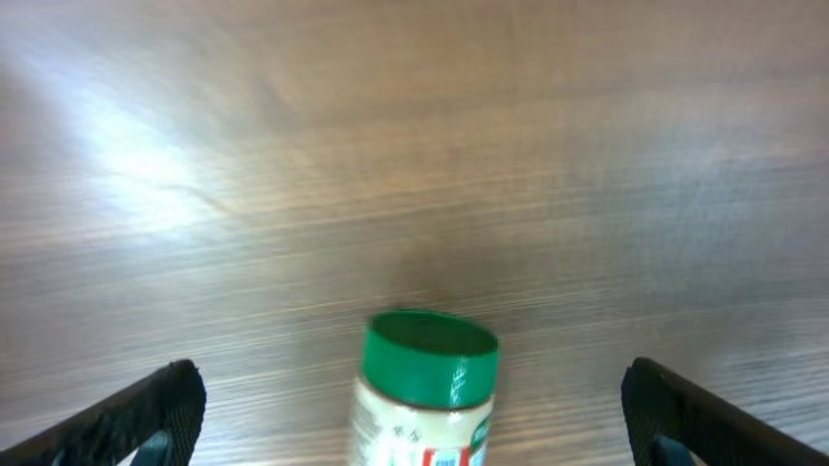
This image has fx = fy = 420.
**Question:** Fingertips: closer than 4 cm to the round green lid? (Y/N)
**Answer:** N

